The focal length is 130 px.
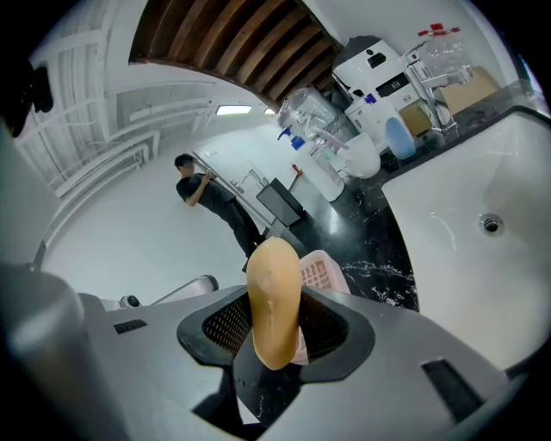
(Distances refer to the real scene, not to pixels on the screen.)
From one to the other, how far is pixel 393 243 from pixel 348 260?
6.0 cm

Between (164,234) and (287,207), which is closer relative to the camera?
(287,207)

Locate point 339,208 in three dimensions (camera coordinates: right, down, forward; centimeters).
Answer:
(13.1, -2.8, 25.3)

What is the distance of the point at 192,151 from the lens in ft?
5.968

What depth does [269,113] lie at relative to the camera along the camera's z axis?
361.1 cm

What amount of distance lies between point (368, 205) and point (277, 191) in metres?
0.205

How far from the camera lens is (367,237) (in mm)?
156

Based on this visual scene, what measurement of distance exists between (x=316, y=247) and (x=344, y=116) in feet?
4.057

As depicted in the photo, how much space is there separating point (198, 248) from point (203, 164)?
4.446ft

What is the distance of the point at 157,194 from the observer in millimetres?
1344

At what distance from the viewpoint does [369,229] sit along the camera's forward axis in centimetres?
16.0

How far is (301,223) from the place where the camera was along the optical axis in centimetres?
33.2

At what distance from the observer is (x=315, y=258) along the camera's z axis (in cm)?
16.3

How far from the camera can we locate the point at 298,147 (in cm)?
26.8

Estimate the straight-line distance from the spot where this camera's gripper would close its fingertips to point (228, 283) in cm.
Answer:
184.9

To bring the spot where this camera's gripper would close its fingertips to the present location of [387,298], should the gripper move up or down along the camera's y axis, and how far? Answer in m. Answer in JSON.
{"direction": "down", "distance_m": 0.018}

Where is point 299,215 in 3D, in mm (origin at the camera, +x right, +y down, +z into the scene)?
(60, -16, 343)

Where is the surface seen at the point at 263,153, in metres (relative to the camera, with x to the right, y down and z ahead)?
(-0.314, -1.694, 3.013)

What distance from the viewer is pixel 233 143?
2.466 m

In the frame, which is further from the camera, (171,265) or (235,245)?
(235,245)

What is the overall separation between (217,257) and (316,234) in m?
1.724

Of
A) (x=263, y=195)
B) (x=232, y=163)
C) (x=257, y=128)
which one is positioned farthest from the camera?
(x=257, y=128)

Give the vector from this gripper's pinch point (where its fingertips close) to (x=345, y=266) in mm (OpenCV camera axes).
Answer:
(96, 5, 45)

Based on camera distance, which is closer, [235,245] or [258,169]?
[235,245]

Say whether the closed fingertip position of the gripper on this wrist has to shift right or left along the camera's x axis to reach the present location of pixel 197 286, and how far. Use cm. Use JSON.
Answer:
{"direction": "left", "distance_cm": 7.0}

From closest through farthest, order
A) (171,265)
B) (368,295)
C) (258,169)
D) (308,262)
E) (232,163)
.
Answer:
1. (368,295)
2. (308,262)
3. (171,265)
4. (232,163)
5. (258,169)

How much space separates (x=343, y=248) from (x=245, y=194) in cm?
224.8
